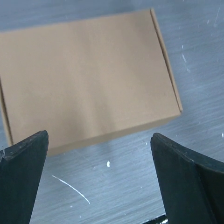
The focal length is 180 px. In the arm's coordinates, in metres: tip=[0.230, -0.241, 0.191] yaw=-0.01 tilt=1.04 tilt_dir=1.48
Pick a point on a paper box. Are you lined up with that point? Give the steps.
Paper box: at (84, 79)
Where the gripper would land if it went straight down: (87, 136)
Gap right in the picture ≈ -0.006 m
Gap up in the picture ≈ 0.083 m
Picture right, in the arm's axes = (cos(yaw), sin(yaw)) = (cos(-0.01), sin(-0.01)) = (1.000, -0.010)
Picture up, in the arm's axes = (-sin(yaw), cos(yaw)) = (0.010, 1.000)
Move = gap right × picture right + gap up × picture up = -0.006 × (1.000, -0.010) + 0.083 × (0.010, 1.000) = (-0.005, 0.083) m
Target = tip + move = (0.230, -0.241) + (-0.005, 0.083) = (0.225, -0.158) m
Distance to move = √((-0.005)² + 0.083²) = 0.083 m
Lined up (within 0.02 m)? 0.083 ≥ 0.02, so no
